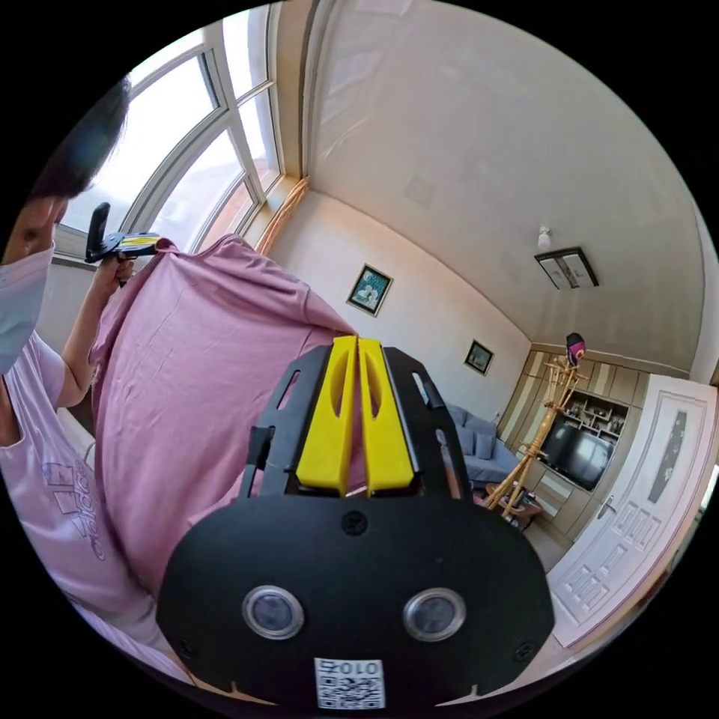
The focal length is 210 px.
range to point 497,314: 329.0 cm.
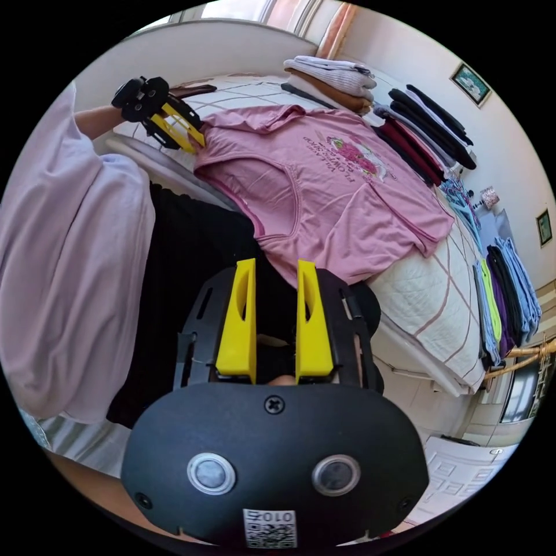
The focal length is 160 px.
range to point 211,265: 19.2 cm.
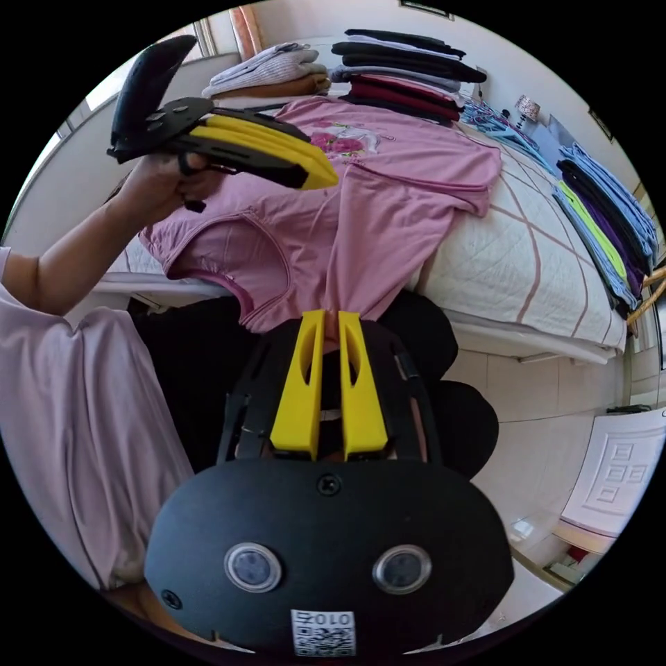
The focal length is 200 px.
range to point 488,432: 17.2 cm.
